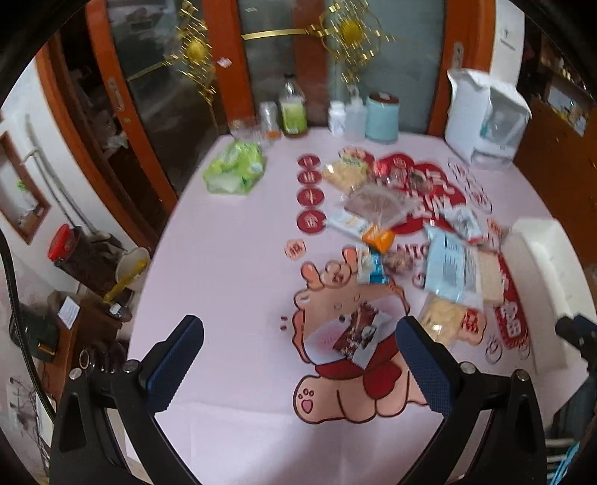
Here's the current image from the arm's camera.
[request] I need the actual distance from the surface at x=259, y=288 to the surface at x=422, y=349, not the on-screen one. (Unit: centimetres)
[reply] The surface at x=259, y=288 and the surface at x=422, y=349 are 29.2 centimetres apart.
[request] I need the actual distance from the surface at x=444, y=152 to the surface at x=178, y=261, not the on-screen one. (Unit: centimetres)
[reply] The surface at x=444, y=152 and the surface at x=178, y=261 are 78.5 centimetres apart.
[request] I need the actual distance from the surface at x=334, y=314 to the surface at x=124, y=286, not the on-screen one. (Unit: centimetres)
[reply] The surface at x=334, y=314 and the surface at x=124, y=286 are 124.5 centimetres apart.
[request] Of the surface at x=259, y=288 and the surface at x=422, y=349, which one is farther from the camera?
[reply] Of the surface at x=422, y=349 and the surface at x=259, y=288, the more distant from the viewpoint is the surface at x=259, y=288.
[request] Guess how far the surface at x=444, y=152 is from the lens. (Unit: centimetres)
[reply] The distance from the camera to the surface at x=444, y=152 is 56.6 centimetres.
[request] Depth to the surface at x=484, y=165, please. (Unit: centimetres)
[reply] The surface at x=484, y=165 has a depth from the camera of 50.6 centimetres.
